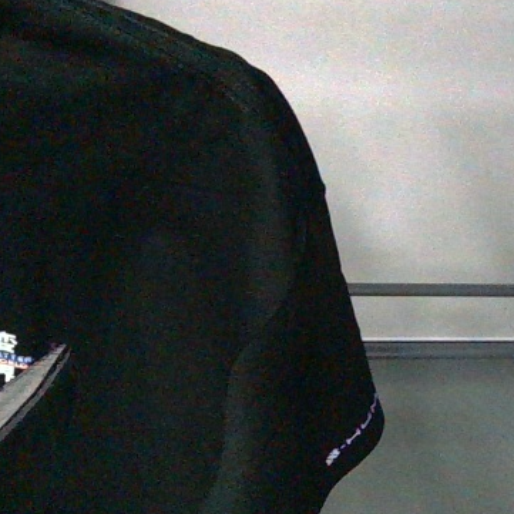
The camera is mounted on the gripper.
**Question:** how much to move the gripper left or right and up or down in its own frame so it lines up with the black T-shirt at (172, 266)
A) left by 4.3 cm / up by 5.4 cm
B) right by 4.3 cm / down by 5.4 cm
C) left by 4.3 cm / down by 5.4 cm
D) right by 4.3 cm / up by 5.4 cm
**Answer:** C

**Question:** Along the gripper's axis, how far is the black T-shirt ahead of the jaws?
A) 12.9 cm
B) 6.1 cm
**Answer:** A

